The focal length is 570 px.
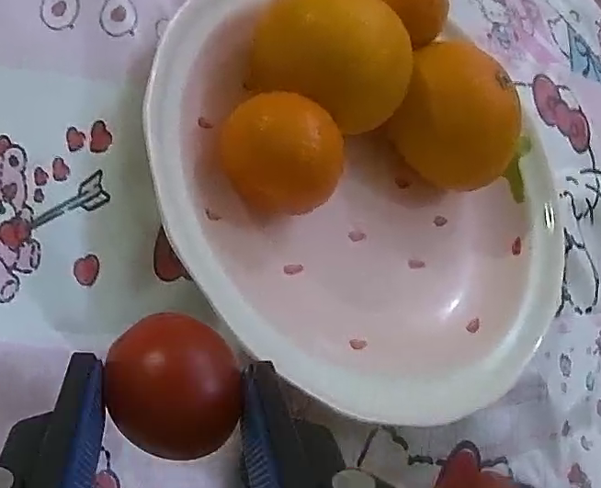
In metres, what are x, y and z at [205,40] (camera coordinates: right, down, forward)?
(-0.033, -0.075, 0.198)

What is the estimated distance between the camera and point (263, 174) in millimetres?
183

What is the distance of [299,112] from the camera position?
182 mm

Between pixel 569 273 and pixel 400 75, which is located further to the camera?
pixel 569 273

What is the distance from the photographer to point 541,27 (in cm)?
31.4

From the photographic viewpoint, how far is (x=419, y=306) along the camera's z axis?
0.760 ft

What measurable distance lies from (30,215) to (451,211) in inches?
7.11

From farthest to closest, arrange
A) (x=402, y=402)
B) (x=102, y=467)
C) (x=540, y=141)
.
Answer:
(x=540, y=141), (x=402, y=402), (x=102, y=467)

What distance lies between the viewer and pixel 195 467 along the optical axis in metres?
0.176

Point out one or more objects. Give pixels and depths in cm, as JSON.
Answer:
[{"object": "pink-and-white cartoon-cat-print tablecloth", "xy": [2, 30], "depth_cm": 16.8}]

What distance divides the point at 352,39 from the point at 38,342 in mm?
145

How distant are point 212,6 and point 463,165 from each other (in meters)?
0.117

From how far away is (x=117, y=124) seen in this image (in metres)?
0.183

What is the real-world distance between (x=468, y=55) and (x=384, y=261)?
0.303 ft

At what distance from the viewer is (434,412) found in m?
0.190

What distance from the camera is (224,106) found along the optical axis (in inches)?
8.25

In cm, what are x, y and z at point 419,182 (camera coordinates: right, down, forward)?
(5.4, -2.7, 25.2)

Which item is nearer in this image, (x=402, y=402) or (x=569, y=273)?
(x=402, y=402)
